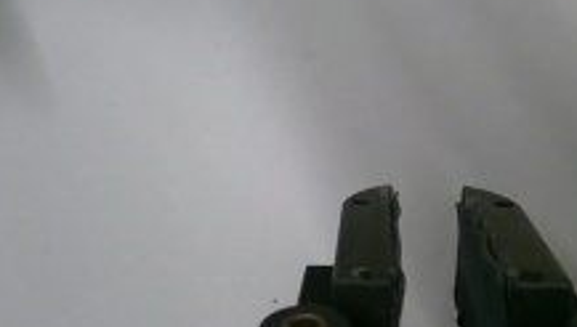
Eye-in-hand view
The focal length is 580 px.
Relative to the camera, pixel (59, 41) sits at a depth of 19.6 centimetres.
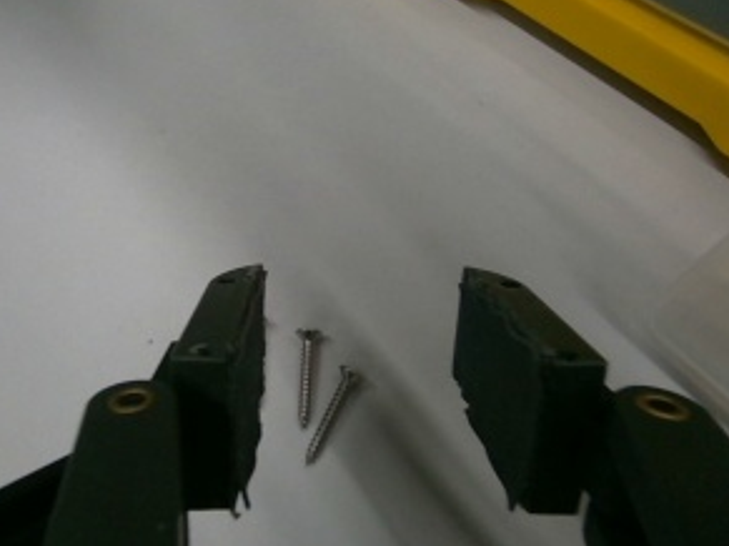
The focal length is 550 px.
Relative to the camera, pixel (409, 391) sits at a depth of 13.9 centimetres.
